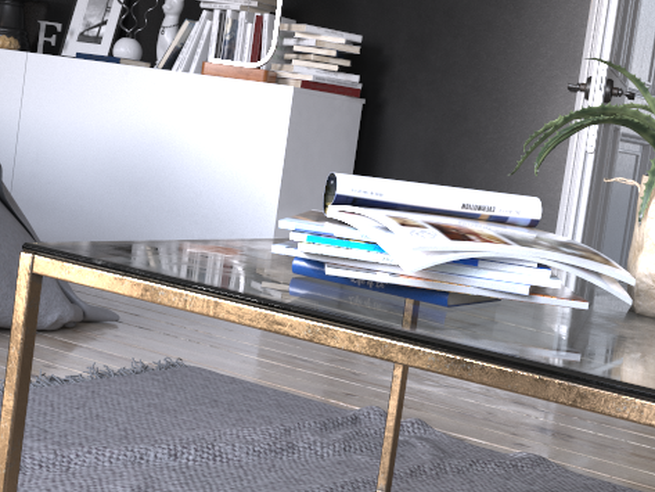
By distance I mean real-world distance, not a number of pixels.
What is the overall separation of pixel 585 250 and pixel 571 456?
1710 mm

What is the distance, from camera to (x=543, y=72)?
16.5ft

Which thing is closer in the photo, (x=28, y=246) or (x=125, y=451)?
(x=28, y=246)

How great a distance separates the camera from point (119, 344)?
3.82 m

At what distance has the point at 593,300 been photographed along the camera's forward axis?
5.91ft

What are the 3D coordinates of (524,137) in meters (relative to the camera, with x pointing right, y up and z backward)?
(0.82, 0.45, -5.07)

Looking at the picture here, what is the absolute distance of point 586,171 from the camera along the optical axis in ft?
12.7

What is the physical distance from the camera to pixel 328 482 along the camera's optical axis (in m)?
2.60

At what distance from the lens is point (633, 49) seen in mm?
4917

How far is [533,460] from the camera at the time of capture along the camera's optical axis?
9.81ft

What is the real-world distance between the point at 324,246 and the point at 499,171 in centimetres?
374

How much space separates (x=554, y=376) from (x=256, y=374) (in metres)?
2.49

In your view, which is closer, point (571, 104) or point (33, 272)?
point (33, 272)

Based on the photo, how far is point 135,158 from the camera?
5.32 m

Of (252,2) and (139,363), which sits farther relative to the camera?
(252,2)

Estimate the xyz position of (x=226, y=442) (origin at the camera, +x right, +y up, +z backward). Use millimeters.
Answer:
(-223, -435, -2742)

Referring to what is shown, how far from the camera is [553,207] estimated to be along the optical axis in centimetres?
501

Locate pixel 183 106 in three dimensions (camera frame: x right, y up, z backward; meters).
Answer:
(-0.60, 0.59, -5.18)

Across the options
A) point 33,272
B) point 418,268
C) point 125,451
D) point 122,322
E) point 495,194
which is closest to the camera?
point 418,268

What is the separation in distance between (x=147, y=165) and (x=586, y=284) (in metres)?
3.52

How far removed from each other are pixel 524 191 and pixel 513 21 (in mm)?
715

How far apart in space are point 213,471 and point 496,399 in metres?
1.36

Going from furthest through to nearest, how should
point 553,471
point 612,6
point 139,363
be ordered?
point 612,6 > point 139,363 > point 553,471
